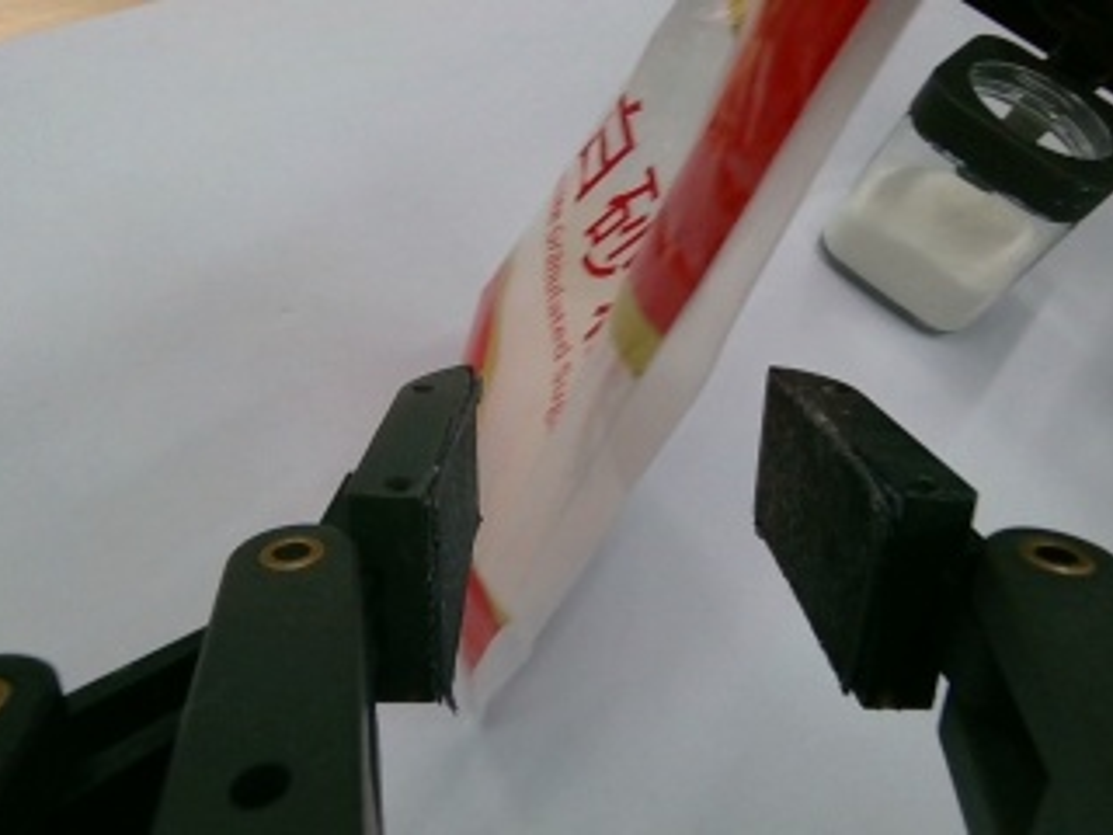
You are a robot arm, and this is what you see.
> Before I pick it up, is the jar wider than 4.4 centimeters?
Yep
